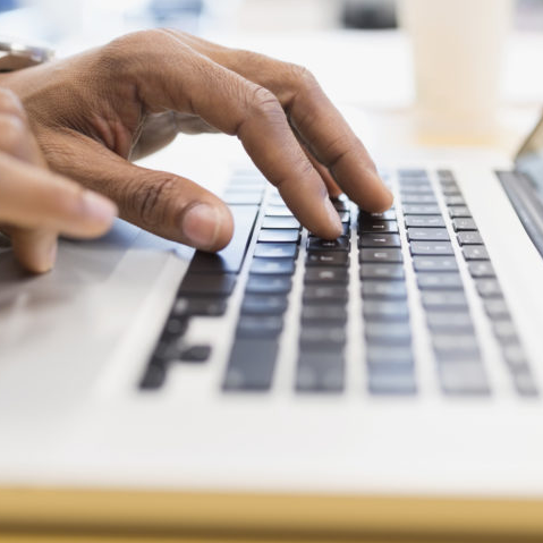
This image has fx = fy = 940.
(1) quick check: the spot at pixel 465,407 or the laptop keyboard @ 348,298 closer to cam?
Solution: the spot at pixel 465,407
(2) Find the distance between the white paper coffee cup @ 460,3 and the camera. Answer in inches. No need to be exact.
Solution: 22 inches
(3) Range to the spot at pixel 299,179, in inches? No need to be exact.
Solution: 13 inches
